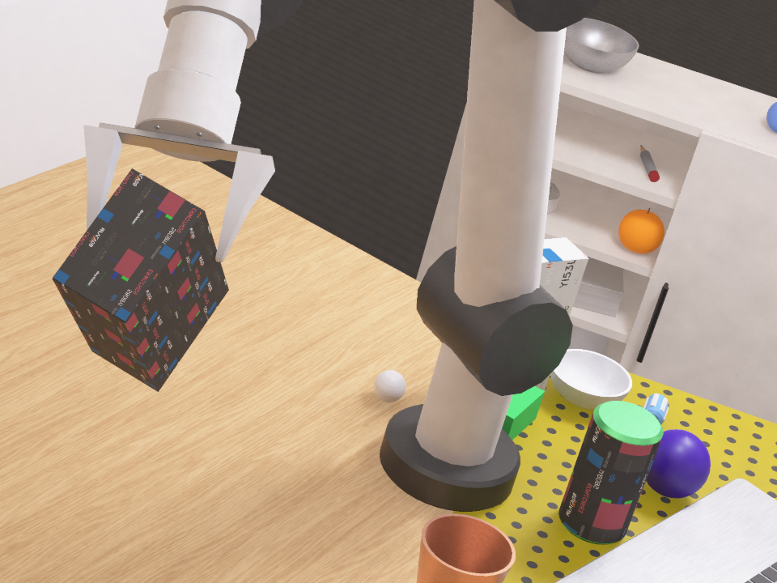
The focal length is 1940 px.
**Question:** Looking at this photo, is the ball at column 679, row 465 farther from the camera than the box at column 143, row 279?
A) No
B) Yes
**Answer:** B)

**Question:** Where along the depth axis is the can at column 610, row 472, counting from the camera?
A) 1.5 ft
B) 5.7 ft
C) 2.9 ft
**Answer:** B)

**Question:** If I'm looking through this camera, how far away is the spot at pixel column 475, row 438?
A) 2.3 ft
B) 3.6 ft
C) 5.8 ft
**Answer:** C)

**Question:** What's the camera's distance to the spot at pixel column 514, row 466?
A) 5.9 ft
B) 10.9 ft
C) 20.1 ft
**Answer:** A)

**Question:** What is the distance between the camera and the spot at pixel column 585, row 228?
A) 11.0 ft
B) 16.3 ft
**Answer:** A)

**Question:** Tell me if the spot at pixel column 763, row 188 is nearer to the camera than 5.8 ft.
A) No
B) Yes
**Answer:** A)

**Question:** depth of the spot at pixel column 547, row 313
A) 5.6 ft
B) 3.3 ft
C) 2.0 ft
**Answer:** A)

